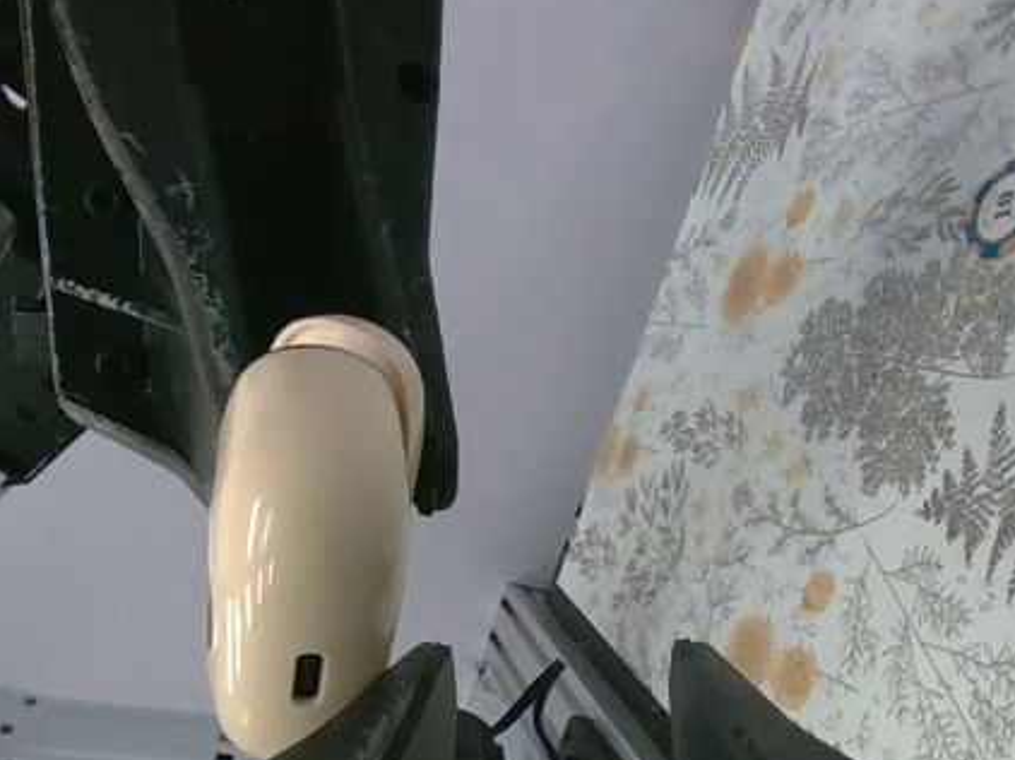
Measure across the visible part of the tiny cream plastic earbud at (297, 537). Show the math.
Physical size ≈ 2.2 cm
Edges: (210, 526), (408, 551)
Size in pixels = sqrt((408 - 210)^2 + (551 - 526)^2) = 200 px
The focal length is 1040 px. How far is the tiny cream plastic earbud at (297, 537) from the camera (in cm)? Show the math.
Depth = focal length * physical size / size in pixels = 1040 * 2.2 / 200 = 11.4 cm
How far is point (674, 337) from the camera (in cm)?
65.8
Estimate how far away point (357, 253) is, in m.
0.169
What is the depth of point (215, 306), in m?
0.150
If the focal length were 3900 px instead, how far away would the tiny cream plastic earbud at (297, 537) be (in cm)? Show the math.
Depth = focal length * physical size / size in pixels = 3900 * 2.2 / 200 = 42.9 cm
